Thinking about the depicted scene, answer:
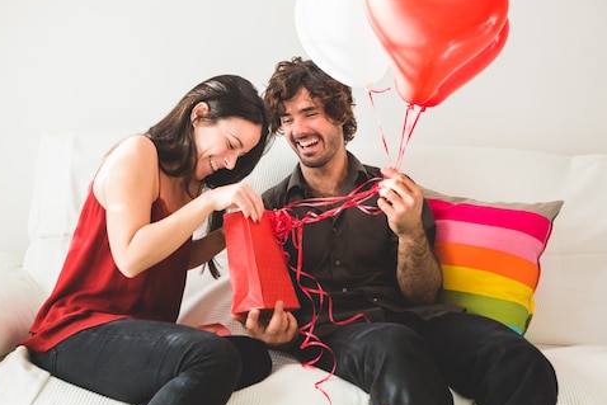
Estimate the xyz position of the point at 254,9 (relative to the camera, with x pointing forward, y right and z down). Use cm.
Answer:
(244, -16, -64)

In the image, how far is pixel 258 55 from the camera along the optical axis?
245cm

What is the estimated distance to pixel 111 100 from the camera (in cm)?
244

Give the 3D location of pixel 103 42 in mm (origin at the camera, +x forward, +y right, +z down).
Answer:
(2429, -664, -531)

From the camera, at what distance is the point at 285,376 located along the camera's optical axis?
1.57 meters

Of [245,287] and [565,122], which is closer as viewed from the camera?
[245,287]

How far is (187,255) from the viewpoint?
1.78m

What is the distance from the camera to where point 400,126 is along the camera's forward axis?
8.08 ft

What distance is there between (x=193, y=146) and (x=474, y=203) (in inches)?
29.7

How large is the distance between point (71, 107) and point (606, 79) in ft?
5.85

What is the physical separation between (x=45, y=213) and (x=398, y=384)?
3.84ft

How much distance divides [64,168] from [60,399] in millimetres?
863

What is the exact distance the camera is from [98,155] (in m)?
2.12

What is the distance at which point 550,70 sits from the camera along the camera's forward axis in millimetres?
2483

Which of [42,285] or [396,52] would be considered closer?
[396,52]

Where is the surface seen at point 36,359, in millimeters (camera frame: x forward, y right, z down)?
(1579, -574, 338)

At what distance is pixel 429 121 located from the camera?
2473 mm

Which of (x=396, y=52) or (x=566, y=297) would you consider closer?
(x=396, y=52)

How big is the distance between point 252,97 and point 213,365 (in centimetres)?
66

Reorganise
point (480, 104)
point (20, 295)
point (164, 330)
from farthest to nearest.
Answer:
point (480, 104)
point (20, 295)
point (164, 330)

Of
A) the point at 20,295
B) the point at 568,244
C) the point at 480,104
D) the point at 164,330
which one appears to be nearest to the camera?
the point at 164,330

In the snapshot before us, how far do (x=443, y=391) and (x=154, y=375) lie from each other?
56 cm

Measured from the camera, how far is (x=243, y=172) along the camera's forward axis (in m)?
1.84
